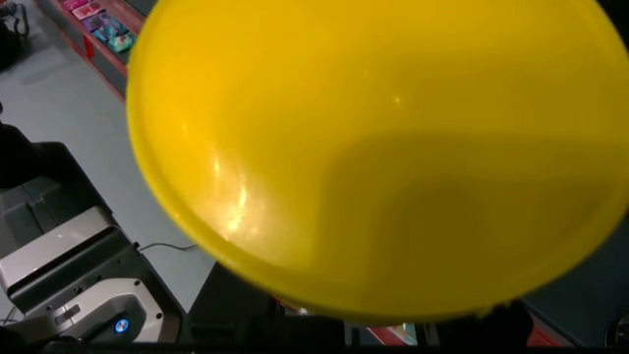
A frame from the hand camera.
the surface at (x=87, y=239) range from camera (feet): 1.6
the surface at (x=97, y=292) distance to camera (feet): 1.4
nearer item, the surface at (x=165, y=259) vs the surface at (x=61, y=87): surface at (x=165, y=259)
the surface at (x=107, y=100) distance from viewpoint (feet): 5.9
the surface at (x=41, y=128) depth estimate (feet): 5.7
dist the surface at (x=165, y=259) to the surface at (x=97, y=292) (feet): 3.1
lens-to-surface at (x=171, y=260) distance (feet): 4.3
